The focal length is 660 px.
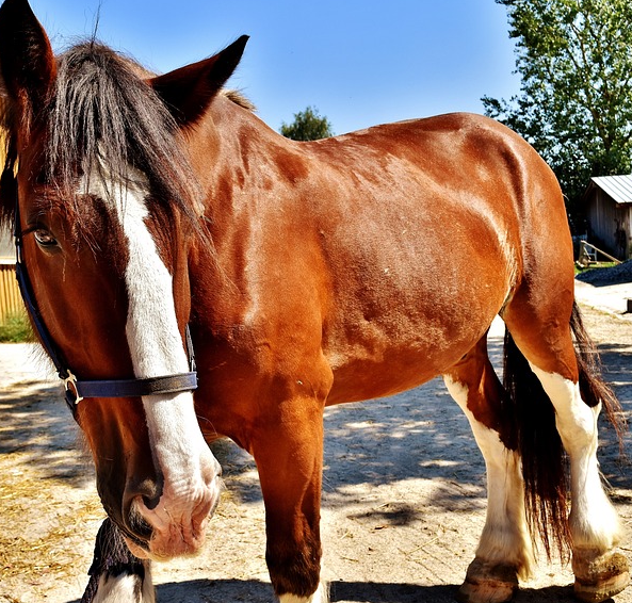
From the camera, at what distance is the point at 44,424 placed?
20.1 feet

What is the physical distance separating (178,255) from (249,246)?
0.39 m

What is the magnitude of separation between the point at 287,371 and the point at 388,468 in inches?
114

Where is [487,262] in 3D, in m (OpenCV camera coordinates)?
(0.73, -0.16, 2.79)

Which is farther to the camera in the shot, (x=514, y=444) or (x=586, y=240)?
(x=586, y=240)

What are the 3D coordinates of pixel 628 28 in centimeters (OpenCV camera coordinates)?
(1623, -1421, 3428)

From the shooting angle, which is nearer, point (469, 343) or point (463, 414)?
point (469, 343)

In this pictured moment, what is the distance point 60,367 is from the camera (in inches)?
64.9

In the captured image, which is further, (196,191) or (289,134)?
(289,134)

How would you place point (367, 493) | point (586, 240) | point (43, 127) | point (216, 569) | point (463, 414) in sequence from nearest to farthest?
point (43, 127)
point (216, 569)
point (367, 493)
point (463, 414)
point (586, 240)

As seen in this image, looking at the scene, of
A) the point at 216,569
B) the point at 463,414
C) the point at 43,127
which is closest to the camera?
the point at 43,127

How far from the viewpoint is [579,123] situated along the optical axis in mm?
37016

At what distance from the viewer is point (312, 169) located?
233cm

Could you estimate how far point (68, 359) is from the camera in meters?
1.64

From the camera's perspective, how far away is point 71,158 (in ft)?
4.96

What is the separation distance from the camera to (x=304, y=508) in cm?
203

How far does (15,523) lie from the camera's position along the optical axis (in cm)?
380

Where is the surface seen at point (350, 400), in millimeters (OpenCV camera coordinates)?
(129, 373, 2484)

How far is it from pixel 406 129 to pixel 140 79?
1.69 meters

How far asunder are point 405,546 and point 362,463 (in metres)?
1.33

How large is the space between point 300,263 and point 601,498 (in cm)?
204

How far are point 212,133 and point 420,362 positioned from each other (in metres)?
1.19

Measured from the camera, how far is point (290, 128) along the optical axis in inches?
1337
